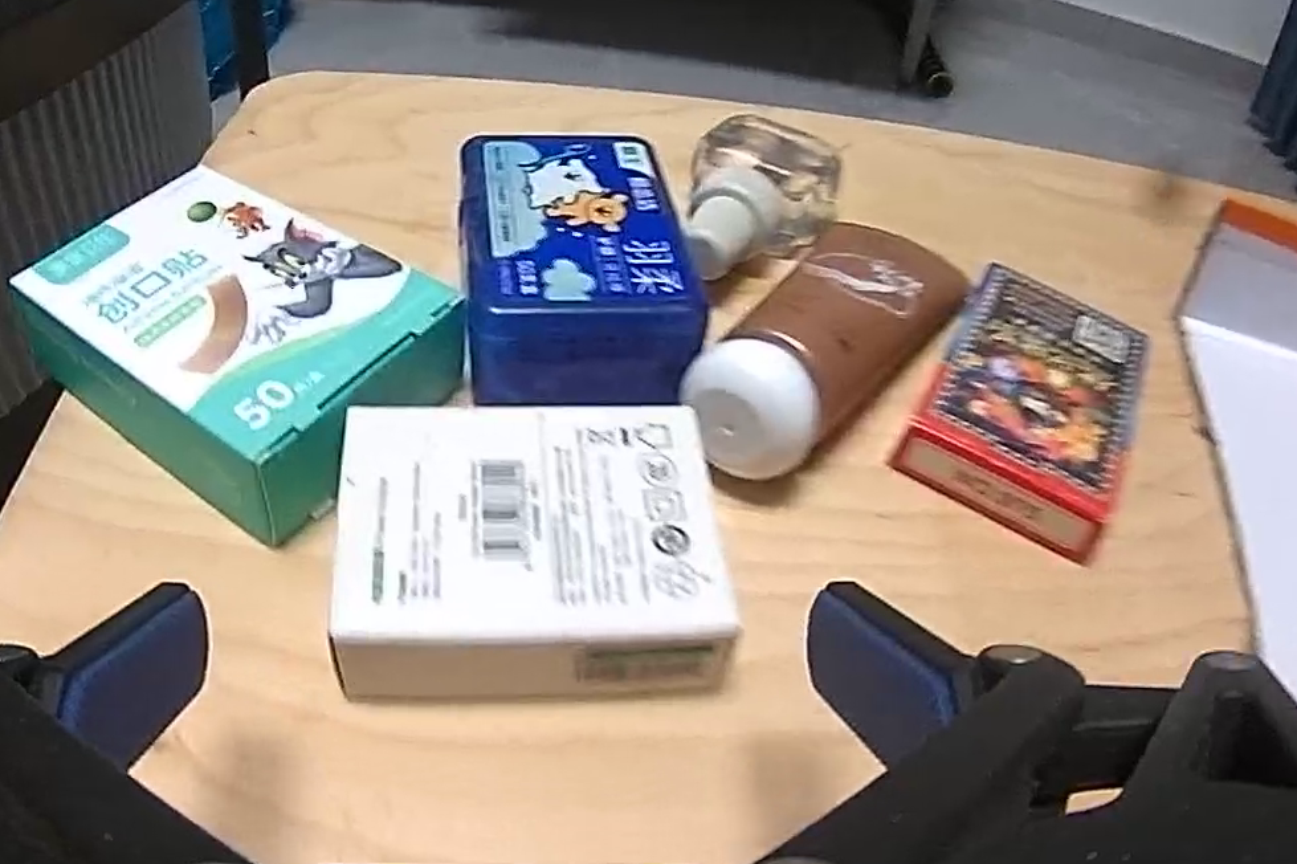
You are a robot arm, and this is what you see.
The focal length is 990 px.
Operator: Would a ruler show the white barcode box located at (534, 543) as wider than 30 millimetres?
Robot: Yes
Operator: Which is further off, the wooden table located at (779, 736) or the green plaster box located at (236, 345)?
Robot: Probably the green plaster box.
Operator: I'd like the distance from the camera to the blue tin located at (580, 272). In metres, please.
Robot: Looks like 0.236 metres.
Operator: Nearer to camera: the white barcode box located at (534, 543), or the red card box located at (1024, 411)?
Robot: the white barcode box
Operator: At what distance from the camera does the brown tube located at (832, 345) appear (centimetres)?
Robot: Around 22.7 centimetres.
